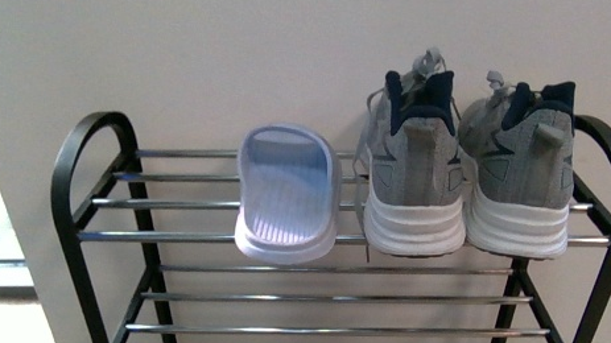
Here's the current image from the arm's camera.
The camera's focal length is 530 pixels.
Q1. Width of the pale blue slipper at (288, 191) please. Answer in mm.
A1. 88 millimetres

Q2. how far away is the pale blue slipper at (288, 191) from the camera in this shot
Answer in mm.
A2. 479 millimetres, roughly.

